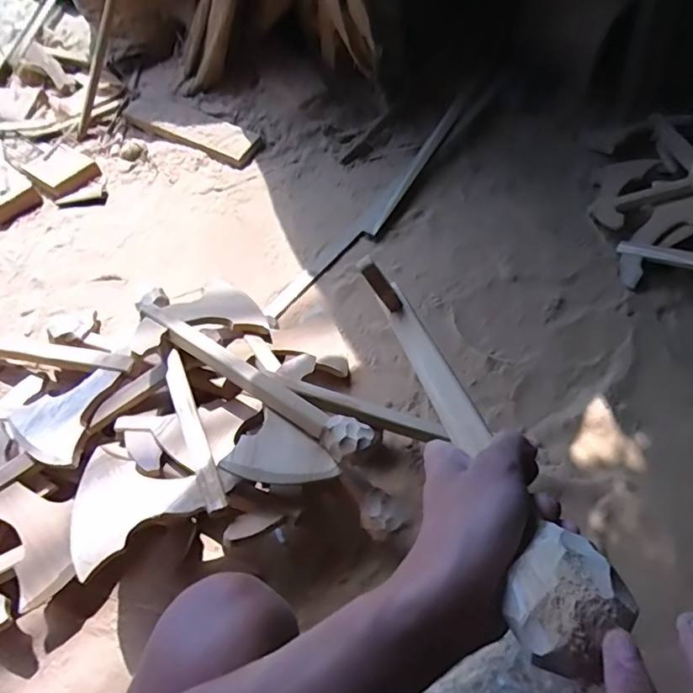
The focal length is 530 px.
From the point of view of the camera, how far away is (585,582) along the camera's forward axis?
0.795 ft

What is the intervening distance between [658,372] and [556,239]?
12.36 inches

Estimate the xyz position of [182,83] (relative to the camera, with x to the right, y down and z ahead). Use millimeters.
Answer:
(-378, -608, 1226)

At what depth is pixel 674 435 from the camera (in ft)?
2.853

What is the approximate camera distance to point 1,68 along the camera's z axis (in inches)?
51.48

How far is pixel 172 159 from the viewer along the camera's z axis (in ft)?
3.733

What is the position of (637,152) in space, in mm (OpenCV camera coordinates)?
(611, -408, 1115)

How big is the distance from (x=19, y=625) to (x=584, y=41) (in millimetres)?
1477

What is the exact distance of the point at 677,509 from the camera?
804 millimetres

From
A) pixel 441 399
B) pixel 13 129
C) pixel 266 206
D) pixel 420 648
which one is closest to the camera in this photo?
pixel 420 648

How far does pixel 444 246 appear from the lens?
1.038 m

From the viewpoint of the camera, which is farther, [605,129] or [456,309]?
[605,129]

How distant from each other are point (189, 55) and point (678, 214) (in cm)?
108.3

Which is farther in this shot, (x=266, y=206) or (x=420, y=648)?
(x=266, y=206)

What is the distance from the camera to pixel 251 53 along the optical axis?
1.193 metres

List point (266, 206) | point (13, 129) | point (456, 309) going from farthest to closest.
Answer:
point (13, 129) > point (266, 206) > point (456, 309)

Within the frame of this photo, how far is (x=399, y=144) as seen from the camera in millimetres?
1173

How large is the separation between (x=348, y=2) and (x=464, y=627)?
114.2 centimetres

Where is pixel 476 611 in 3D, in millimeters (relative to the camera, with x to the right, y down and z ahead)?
(65, 133, 266)

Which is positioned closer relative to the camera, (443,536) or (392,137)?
(443,536)

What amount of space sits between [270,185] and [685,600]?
3.305 ft

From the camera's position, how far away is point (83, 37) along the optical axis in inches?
54.03

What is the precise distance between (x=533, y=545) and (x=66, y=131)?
1.283 meters
